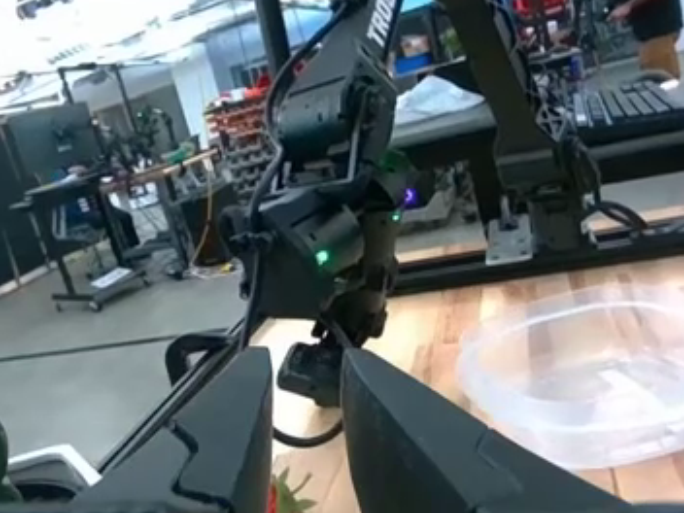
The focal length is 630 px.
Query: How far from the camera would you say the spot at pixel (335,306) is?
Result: The range from the camera to the spot at pixel (335,306) is 46.6 centimeters.
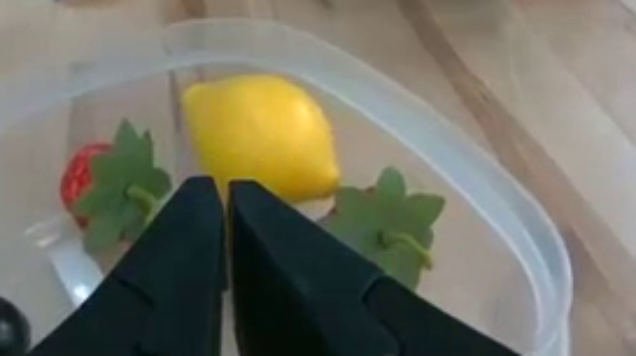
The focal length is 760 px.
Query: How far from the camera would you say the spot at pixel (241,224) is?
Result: The range from the camera to the spot at pixel (241,224) is 9.1 centimeters.
